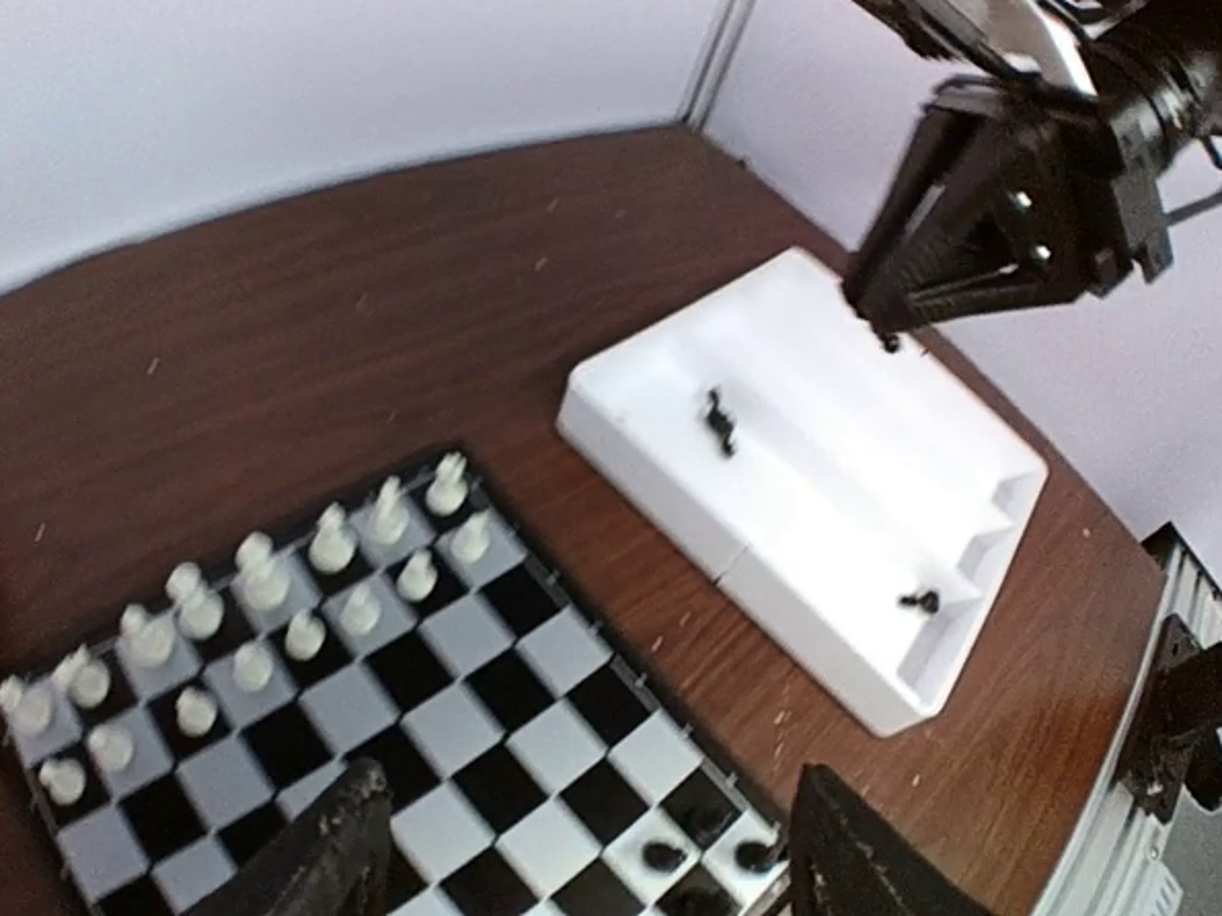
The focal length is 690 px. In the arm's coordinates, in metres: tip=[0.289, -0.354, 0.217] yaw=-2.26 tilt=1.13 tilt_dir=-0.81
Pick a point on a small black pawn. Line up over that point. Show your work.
Small black pawn: pixel (660, 855)
Where the gripper would land: (471, 874)
Gap right in the image: about 0.078 m
Gap up in the image: about 0.011 m
Image right, in the arm's axes = (cos(yaw), sin(yaw)) = (cos(-2.26), sin(-2.26)) = (-0.636, -0.772)
Image up, in the arm's axes = (-sin(yaw), cos(yaw)) = (0.772, -0.636)
Move = gap right * image right + gap up * image up = 0.078 * (-0.636, -0.772) + 0.011 * (0.772, -0.636) = (-0.041, -0.067) m
Target = tip + move = (0.289, -0.354) + (-0.041, -0.067) = (0.248, -0.421) m
Distance to move = sqrt((-0.041)^2 + (-0.067)^2) = 0.079 m
Lined up before the move (within 0.02 m)? 0.079 >= 0.02, so no
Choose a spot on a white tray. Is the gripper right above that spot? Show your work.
White tray: pixel (880, 500)
Where the gripper would land: (471, 874)
Gap right in the image: about 0.225 m
Gap up in the image: about 0.208 m
Image right, in the arm's axes = (cos(yaw), sin(yaw)) = (cos(-2.26), sin(-2.26)) = (-0.636, -0.772)
Image up, in the arm's axes = (-sin(yaw), cos(yaw)) = (0.772, -0.636)
Move = gap right * image right + gap up * image up = 0.225 * (-0.636, -0.772) + 0.208 * (0.772, -0.636) = (0.017, -0.306) m
Target = tip + move = (0.289, -0.354) + (0.017, -0.306) = (0.306, -0.660) m
Distance to move = sqrt(0.017^2 + (-0.306)^2) = 0.306 m
Lined up (within 0.02 m)? 0.306 >= 0.02, so no
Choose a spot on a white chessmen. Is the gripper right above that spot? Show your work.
White chessmen: pixel (446, 493)
Where the gripper would land: (471, 874)
Gap right in the image: about -0.028 m
Gap up in the image: about 0.175 m
Image right, in the arm's axes = (cos(yaw), sin(yaw)) = (cos(-2.26), sin(-2.26)) = (-0.636, -0.772)
Image up, in the arm's axes = (-sin(yaw), cos(yaw)) = (0.772, -0.636)
Move = gap right * image right + gap up * image up = -0.028 * (-0.636, -0.772) + 0.175 * (0.772, -0.636) = (0.153, -0.090) m
Target = tip + move = (0.289, -0.354) + (0.153, -0.090) = (0.442, -0.444) m
Distance to move = sqrt(0.153^2 + (-0.090)^2) = 0.178 m
Lined up (within 0.02 m)? 0.178 >= 0.02, so no
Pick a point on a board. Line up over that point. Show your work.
Board: pixel (528, 740)
Where the gripper would land: (471, 874)
Gap right in the image: about 0.021 m
Gap up in the image: about 0.060 m
Image right, in the arm's axes = (cos(yaw), sin(yaw)) = (cos(-2.26), sin(-2.26)) = (-0.636, -0.772)
Image up, in the arm's axes = (-sin(yaw), cos(yaw)) = (0.772, -0.636)
Move = gap right * image right + gap up * image up = 0.021 * (-0.636, -0.772) + 0.060 * (0.772, -0.636) = (0.033, -0.054) m
Target = tip + move = (0.289, -0.354) + (0.033, -0.054) = (0.322, -0.408) m
Distance to move = sqrt(0.033^2 + (-0.054)^2) = 0.063 m
Lined up before the move (within 0.02 m)? 0.063 >= 0.02, so no
